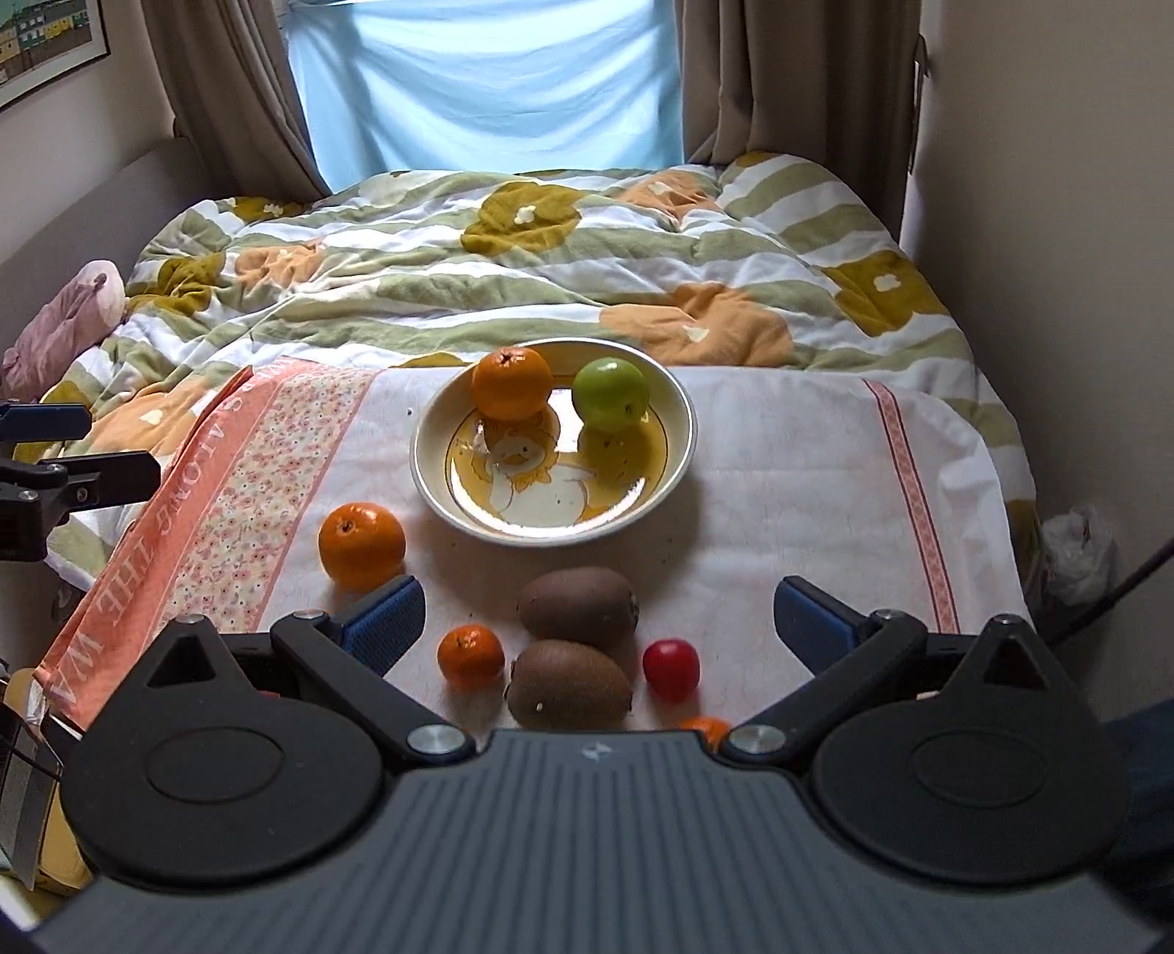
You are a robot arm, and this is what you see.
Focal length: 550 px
(1) Someone mistakenly called the smaller of these two the bigger one. Which did they call bigger, the tomato at pixel (670, 660) or the large orange at pixel (511, 379)?
Solution: the tomato
(2) If the tomato at pixel (670, 660) and the large orange at pixel (511, 379) were towed in a line straight toward the camera, would the large orange at pixel (511, 379) be in front?
Solution: no
